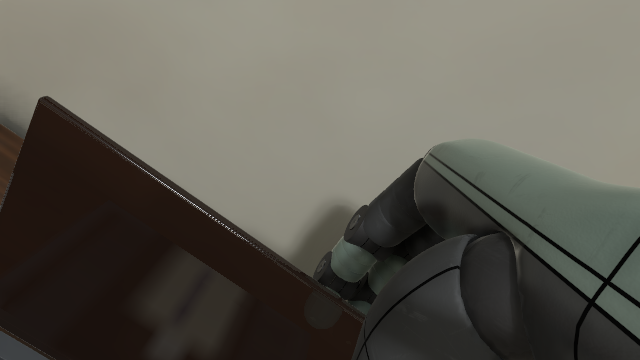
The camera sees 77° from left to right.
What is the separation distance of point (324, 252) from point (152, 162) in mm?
201

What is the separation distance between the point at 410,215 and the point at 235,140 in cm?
26.0

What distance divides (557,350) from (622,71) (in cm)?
32.3

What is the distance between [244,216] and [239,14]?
19.8 centimetres

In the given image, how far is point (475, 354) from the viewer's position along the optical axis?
0.278 ft

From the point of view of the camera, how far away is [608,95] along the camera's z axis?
0.316m

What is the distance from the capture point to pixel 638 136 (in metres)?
0.325

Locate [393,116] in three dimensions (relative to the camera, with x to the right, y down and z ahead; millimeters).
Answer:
(64, -55, 352)

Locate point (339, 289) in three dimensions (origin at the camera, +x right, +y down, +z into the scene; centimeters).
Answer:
(0.9, 5.3, 19.8)

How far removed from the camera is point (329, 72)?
345 millimetres

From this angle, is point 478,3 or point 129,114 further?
point 129,114

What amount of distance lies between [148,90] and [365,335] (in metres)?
0.348

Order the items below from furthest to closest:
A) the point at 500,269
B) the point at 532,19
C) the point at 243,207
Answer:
the point at 243,207 > the point at 532,19 > the point at 500,269

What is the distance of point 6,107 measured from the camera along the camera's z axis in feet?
1.372

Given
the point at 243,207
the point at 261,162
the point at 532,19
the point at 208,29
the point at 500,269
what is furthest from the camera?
the point at 243,207

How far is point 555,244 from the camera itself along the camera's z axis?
2.95 inches

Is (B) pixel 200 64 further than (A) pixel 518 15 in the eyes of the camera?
Yes

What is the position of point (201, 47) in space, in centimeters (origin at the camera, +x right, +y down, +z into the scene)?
(-10.4, -11.6, 35.5)

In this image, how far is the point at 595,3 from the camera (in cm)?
29.0

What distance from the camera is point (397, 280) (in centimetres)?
10.2

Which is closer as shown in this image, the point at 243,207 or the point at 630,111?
the point at 630,111

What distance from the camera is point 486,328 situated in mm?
84

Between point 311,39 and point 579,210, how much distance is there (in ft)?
0.958
